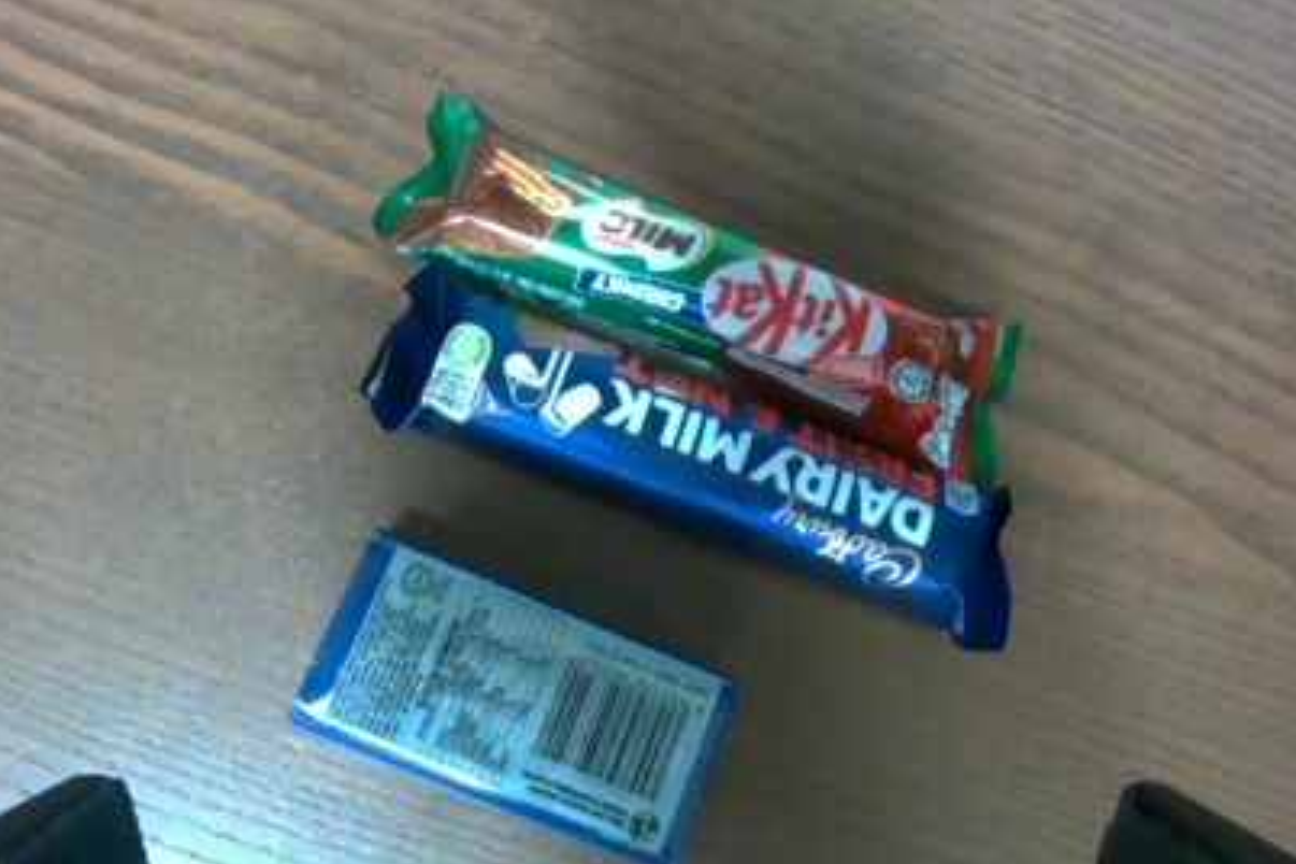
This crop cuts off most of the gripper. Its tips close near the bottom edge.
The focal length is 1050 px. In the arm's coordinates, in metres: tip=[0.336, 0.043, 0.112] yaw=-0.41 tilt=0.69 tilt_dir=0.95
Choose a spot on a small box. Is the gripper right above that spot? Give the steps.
Small box: at (510, 691)
Spot straight below the gripper: (509, 771)
Error right in the picture: about -0.001 m
Error up in the picture: about 0.015 m
Picture right, in the arm's axes = (cos(yaw), sin(yaw)) = (cos(-0.41), sin(-0.41)) = (0.917, -0.399)
Picture up, in the arm's axes = (-sin(yaw), cos(yaw)) = (0.399, 0.917)
Move = error right * picture right + error up * picture up = -0.001 * (0.917, -0.399) + 0.015 * (0.399, 0.917) = (0.005, 0.014) m
New position = tip + move = (0.336, 0.043) + (0.005, 0.014) = (0.341, 0.057) m
Distance to move = sqrt(0.005^2 + 0.014^2) = 0.015 m
Lined up (within 0.02 m)? 0.015 < 0.02, so yes
